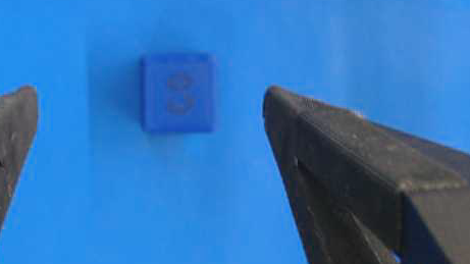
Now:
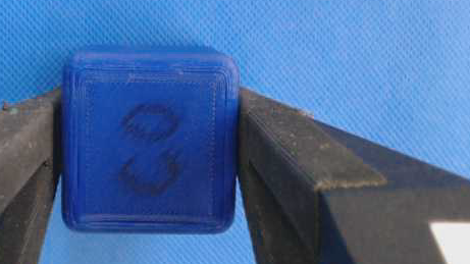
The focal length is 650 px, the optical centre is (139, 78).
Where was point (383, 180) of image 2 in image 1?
on the gripper
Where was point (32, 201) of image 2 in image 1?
on the gripper
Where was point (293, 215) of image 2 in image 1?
on the gripper
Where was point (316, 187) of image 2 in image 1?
on the gripper
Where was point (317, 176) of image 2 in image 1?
on the gripper
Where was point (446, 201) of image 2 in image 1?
on the gripper
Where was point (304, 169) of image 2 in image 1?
on the gripper
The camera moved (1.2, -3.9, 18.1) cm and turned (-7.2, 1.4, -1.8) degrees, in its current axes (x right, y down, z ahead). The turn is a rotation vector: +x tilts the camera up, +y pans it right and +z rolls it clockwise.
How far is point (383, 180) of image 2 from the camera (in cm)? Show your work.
Same point in image 1: it moves with the camera, so can't triangulate
Depth by eye: about 9.5 cm
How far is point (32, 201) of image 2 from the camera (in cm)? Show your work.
Same point in image 1: it moves with the camera, so can't triangulate
Depth by eye: about 13.6 cm
